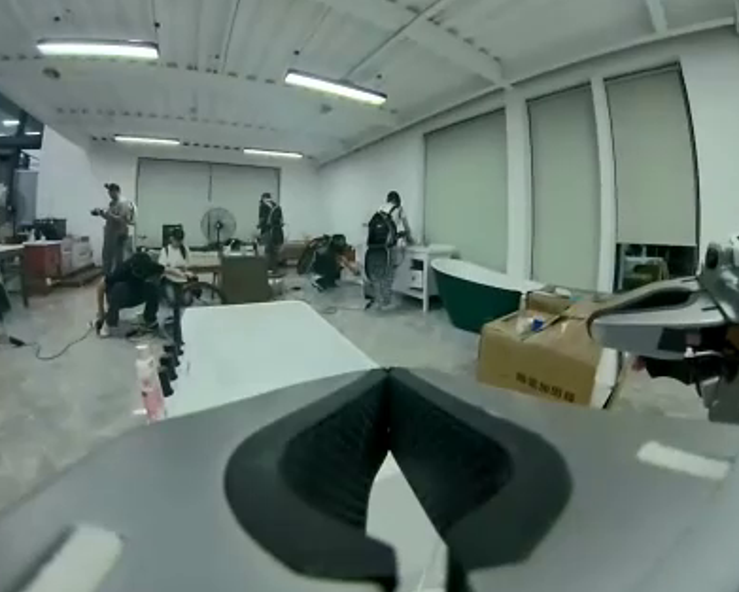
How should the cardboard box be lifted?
With support from underneath

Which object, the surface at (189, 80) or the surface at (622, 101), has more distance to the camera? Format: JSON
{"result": "surface at (189, 80)"}

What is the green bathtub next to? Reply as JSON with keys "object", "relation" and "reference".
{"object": "green bathtub", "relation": "next to", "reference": "cardboard box"}

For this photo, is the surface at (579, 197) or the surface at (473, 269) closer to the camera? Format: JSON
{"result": "surface at (579, 197)"}

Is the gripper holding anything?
No, the gripper doesn't appear to be holding anything.

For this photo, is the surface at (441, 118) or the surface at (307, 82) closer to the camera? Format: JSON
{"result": "surface at (307, 82)"}

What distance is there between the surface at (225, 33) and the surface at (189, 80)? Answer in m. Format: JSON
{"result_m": 1.19}

